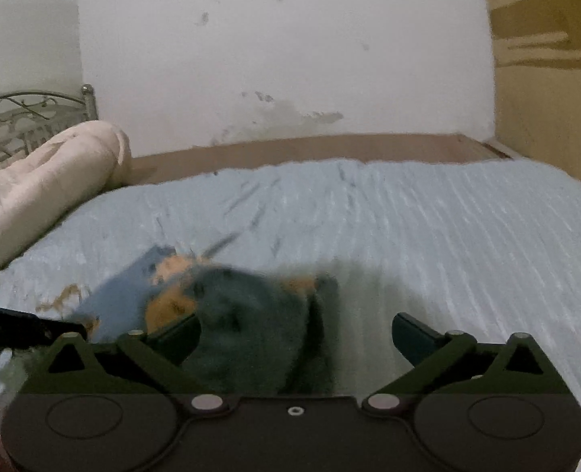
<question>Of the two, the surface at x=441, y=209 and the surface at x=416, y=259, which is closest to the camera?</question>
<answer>The surface at x=416, y=259.</answer>
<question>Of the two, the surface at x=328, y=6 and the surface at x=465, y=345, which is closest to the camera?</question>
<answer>The surface at x=465, y=345.</answer>
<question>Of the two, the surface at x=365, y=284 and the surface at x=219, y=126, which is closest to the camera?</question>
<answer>The surface at x=365, y=284.</answer>
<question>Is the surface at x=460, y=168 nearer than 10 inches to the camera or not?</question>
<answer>No.</answer>
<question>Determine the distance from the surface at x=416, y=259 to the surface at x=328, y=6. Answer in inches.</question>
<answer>51.5 inches.</answer>
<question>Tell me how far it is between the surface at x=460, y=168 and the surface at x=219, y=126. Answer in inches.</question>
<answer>49.5 inches.</answer>
